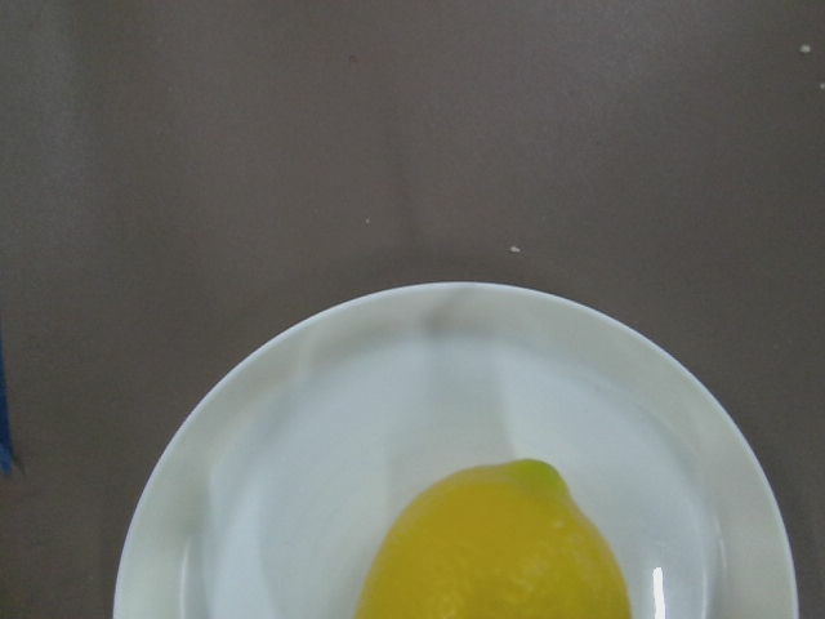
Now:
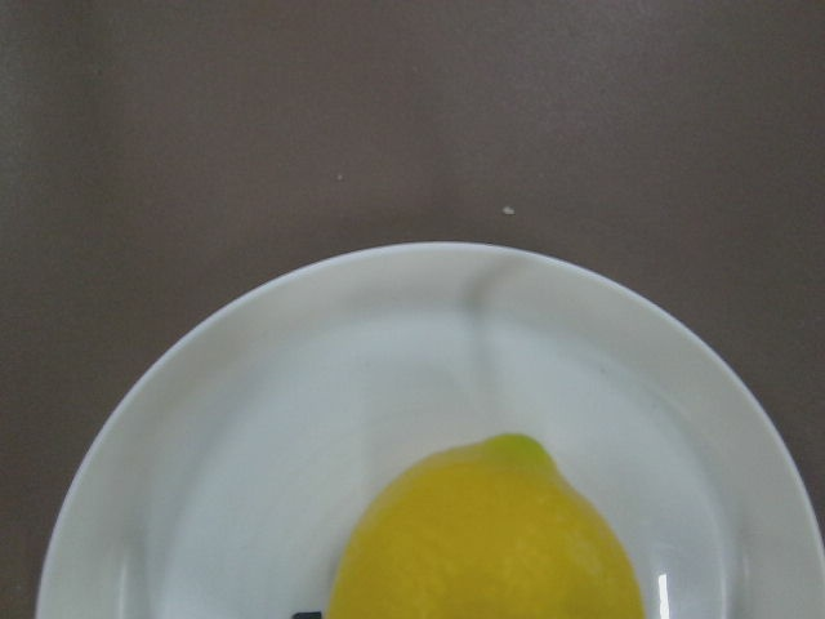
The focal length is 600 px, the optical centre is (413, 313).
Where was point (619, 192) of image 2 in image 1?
[612, 233]
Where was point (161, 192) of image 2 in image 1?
[212, 236]
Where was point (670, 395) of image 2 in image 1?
[657, 412]
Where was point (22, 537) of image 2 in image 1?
[94, 536]
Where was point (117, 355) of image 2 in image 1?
[175, 378]
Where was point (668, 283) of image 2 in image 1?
[656, 312]
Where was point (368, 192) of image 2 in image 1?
[391, 235]
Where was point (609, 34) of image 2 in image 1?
[603, 92]
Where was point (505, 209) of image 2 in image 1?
[512, 248]
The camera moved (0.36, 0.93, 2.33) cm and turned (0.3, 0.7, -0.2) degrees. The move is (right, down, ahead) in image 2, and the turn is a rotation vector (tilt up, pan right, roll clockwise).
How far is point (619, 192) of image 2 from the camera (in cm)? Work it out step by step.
In image 1: (612, 233)
Lens distortion: small
With the camera's turn undone = (612, 233) rotated by (-0.3, -0.7, 0.2) degrees = (604, 237)
Shift in y = 237 - 192 = 45 px
Pixels from centre = 237 - 313 = -76 px
Depth = (focal length * move down - pixels from centre * move ahead) / shift = (600 * 0.93 - (-76) * 2.33) / 45 = (558 - (-177.08)) / 45 = 735.08 / 45 = 16.3 cm
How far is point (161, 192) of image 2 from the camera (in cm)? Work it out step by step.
In image 1: (212, 236)
Lens distortion: small
With the camera's turn undone = (212, 236) rotated by (-0.3, -0.7, 0.2) degrees = (204, 238)
Shift in y = 238 - 192 = 46 px
Pixels from centre = 238 - 313 = -75 px
Depth = (focal length * move down - pixels from centre * move ahead) / shift = (600 * 0.93 - (-75) * 2.33) / 46 = (558 - (-174.75)) / 46 = 732.75 / 46 = 15.9 cm
